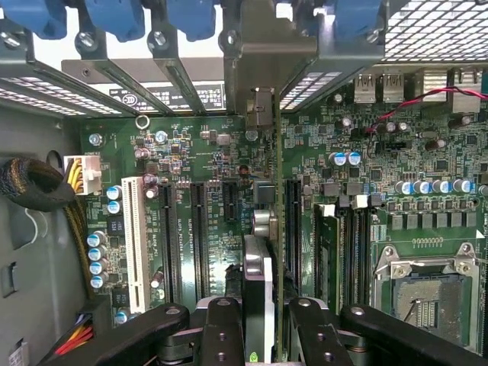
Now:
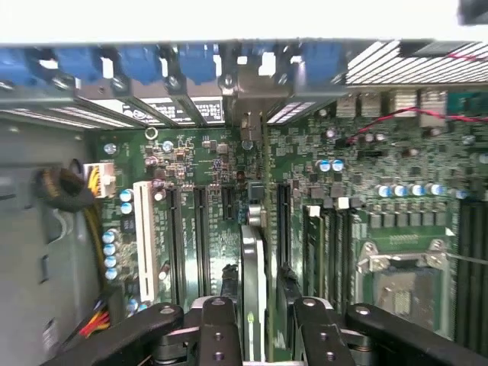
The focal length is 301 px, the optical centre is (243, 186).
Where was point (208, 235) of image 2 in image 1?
[207, 238]
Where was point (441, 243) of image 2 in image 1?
[470, 247]
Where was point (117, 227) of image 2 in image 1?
[103, 229]
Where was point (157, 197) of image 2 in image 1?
[149, 195]
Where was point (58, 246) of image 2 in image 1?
[31, 251]
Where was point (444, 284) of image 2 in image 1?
[472, 293]
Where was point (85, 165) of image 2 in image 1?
[65, 158]
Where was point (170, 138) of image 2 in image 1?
[164, 127]
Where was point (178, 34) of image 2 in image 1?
out of view
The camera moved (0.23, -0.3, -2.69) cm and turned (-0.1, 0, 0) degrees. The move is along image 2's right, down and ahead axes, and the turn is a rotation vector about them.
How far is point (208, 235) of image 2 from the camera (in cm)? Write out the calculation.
Match in image 1: (207, 238)
Lens distortion: small
With the camera's turn undone = (207, 238) rotated by (0.1, 0, 0) degrees = (207, 237)
Shift in y = 237 - 235 = 2 px, too small to triangulate
Depth ≈ 22.7 cm
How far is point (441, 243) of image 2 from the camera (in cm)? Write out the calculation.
Match in image 1: (470, 247)
Lens distortion: small
With the camera's turn undone = (470, 247) rotated by (0.1, 0, 0) degrees = (470, 246)
Shift in x = 470 - 441 = 29 px
Pixels from centre = 470 - 243 = 227 px
Depth = (focal length × move right - pixels from centre × move ahead) / shift = (301 × 0.23 - 227 × (-2.69)) / 29 = (69.23 - (-610.63)) / 29 = 679.86 / 29 = 23.4 cm
